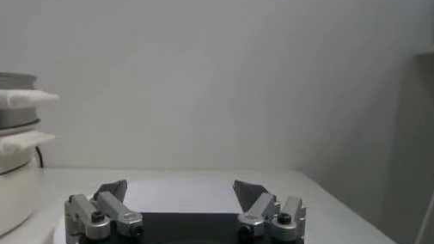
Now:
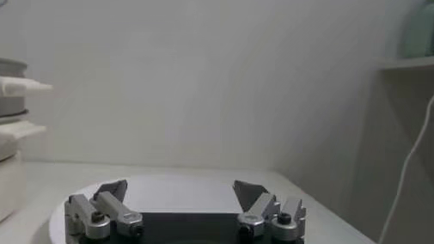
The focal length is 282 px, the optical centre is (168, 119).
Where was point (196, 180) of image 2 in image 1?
[209, 183]
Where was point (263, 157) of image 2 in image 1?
[282, 157]
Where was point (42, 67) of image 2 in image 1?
[58, 76]
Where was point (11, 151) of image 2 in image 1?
[22, 160]
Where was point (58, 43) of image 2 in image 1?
[72, 52]
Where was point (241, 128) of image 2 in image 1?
[256, 127]
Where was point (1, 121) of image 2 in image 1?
[9, 132]
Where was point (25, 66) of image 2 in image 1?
[34, 78]
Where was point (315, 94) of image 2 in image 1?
[336, 88]
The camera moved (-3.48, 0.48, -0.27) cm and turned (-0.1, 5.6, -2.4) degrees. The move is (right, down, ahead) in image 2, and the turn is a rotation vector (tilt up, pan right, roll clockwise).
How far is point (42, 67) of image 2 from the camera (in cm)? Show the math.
Match in image 1: (58, 76)
Lens distortion: small
Corrected for the turn = (58, 76) rotated by (0.1, -5.6, 2.4) degrees = (27, 68)
Shift in x = 27 − 42 = -15 px
Pixels from centre = 27 − 168 = -141 px
Depth = (focal length × move right − pixels from centre × move ahead) / shift = (282 × (-3.48) − (-141) × (-0.27)) / (-15) = (-981.36 − 38.07) / (-15) = -1019.43 / (-15) = 68.0 cm
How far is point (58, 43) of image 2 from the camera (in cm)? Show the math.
Match in image 1: (72, 52)
Lens distortion: small
Corrected for the turn = (72, 52) rotated by (0.1, -5.6, 2.4) degrees = (43, 44)
Shift in x = 43 − 58 = -15 px
Pixels from centre = 43 − 168 = -125 px
Depth = (focal length × move right − pixels from centre × move ahead) / shift = (282 × (-3.48) − (-125) × (-0.27)) / (-15) = (-981.36 − 33.75) / (-15) = -1015.11 / (-15) = 67.7 cm
